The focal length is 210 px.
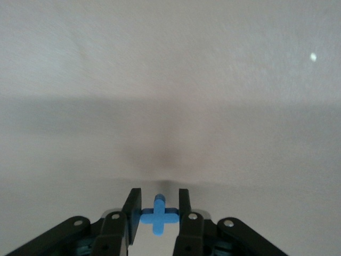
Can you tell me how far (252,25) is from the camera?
0.149 meters

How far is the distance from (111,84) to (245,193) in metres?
0.144

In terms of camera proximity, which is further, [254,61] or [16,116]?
[16,116]

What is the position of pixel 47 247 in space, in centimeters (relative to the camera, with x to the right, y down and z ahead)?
(-5.5, 5.2, 9.1)

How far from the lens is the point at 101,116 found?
6.72 inches

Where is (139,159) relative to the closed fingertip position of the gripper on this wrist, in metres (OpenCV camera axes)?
(-0.017, -0.037, 0.012)

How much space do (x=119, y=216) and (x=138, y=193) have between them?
3.5 centimetres

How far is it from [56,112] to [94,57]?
0.057 meters

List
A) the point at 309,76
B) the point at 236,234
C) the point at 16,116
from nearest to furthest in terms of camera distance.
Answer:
the point at 236,234, the point at 309,76, the point at 16,116

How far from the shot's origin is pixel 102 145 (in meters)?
0.176

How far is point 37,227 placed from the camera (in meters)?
0.198

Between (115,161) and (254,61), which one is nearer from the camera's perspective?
(254,61)

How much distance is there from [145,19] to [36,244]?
6.02 inches

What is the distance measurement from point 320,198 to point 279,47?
5.07 inches

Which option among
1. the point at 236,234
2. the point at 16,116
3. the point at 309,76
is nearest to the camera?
the point at 236,234

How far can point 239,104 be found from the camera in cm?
16.1

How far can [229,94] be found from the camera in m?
0.160

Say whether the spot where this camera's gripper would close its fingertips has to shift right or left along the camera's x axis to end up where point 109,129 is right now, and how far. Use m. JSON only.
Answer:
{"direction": "left", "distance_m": 0.042}

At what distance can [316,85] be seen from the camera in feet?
0.507

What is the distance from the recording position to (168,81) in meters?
0.161

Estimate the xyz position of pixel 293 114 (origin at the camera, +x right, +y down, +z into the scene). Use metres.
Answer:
(0.095, -0.012, 0.160)

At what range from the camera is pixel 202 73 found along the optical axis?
158mm

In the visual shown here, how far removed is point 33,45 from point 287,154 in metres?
0.221

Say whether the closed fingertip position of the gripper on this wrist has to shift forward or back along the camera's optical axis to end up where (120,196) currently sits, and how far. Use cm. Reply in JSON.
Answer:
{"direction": "forward", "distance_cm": 2.1}

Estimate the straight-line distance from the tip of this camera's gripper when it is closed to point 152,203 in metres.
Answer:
0.022

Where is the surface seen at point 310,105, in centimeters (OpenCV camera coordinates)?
(10.7, -1.9, 15.8)

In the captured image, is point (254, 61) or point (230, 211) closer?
point (254, 61)
